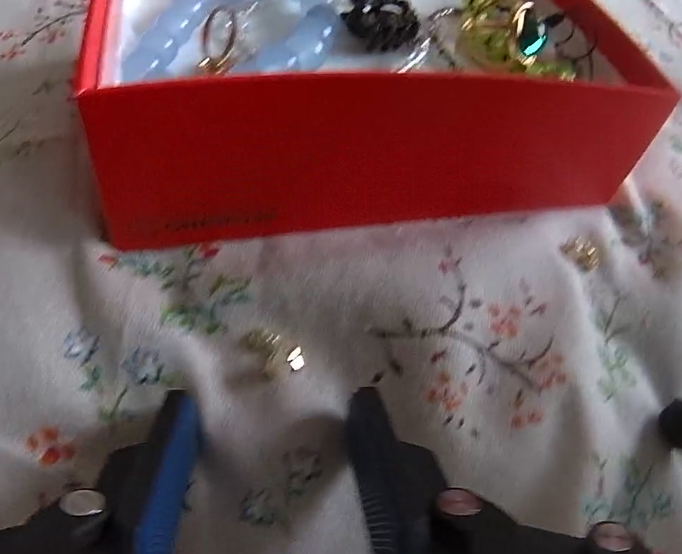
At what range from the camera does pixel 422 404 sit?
0.131 metres

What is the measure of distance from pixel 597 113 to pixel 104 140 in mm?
141

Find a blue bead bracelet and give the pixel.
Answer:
(235, 27)

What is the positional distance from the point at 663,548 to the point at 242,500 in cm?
12.5

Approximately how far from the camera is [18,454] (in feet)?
0.335

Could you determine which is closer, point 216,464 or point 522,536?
point 522,536

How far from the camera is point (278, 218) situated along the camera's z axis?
14.4cm

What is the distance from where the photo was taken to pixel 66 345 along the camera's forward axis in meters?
0.120

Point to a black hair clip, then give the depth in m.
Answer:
[379, 13], 0.146 m

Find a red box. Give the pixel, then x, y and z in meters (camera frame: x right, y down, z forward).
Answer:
[348,154], at (0.002, -0.032, 0.131)

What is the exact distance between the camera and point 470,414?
131mm

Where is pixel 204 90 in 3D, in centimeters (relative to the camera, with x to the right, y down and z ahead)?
(-2.9, -4.0, 10.3)

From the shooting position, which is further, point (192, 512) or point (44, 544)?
point (192, 512)

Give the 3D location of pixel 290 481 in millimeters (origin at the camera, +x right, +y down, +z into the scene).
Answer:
(-11, 49, 116)

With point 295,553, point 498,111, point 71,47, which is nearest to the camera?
point 295,553

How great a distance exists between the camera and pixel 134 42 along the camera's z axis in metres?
0.131

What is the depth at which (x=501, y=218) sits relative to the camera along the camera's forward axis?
0.170 m

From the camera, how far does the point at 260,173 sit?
5.06 inches

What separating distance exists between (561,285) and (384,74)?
9.1 centimetres

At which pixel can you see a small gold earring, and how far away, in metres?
(273, 355), 0.132 metres
